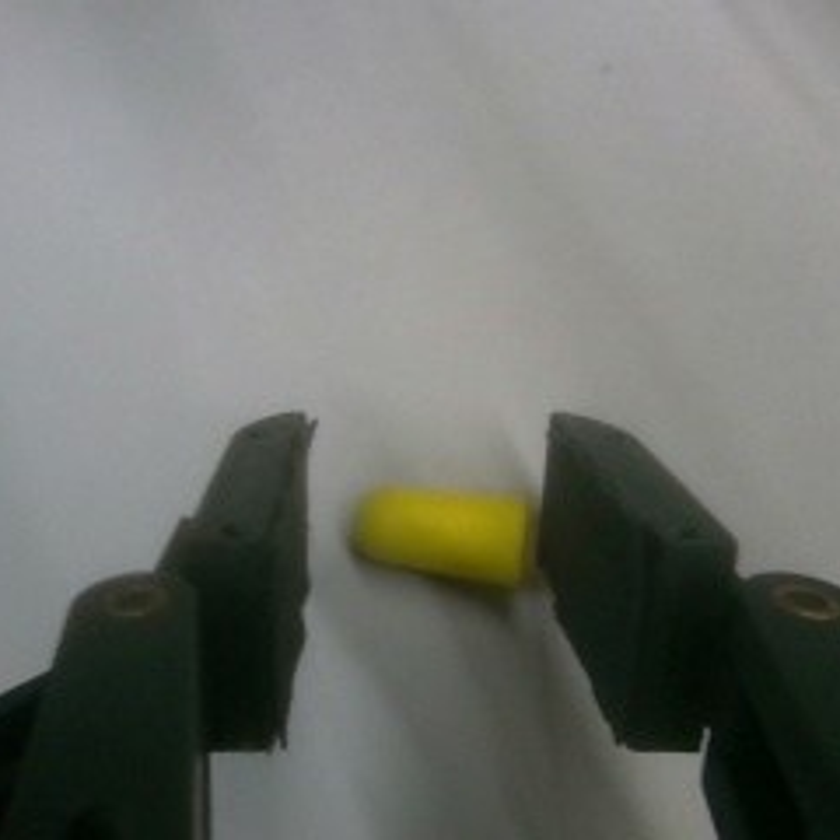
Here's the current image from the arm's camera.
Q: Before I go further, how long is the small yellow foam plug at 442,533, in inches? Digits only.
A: 1.0
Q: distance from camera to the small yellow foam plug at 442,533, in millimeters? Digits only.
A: 105
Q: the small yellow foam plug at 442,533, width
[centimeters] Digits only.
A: 1.2
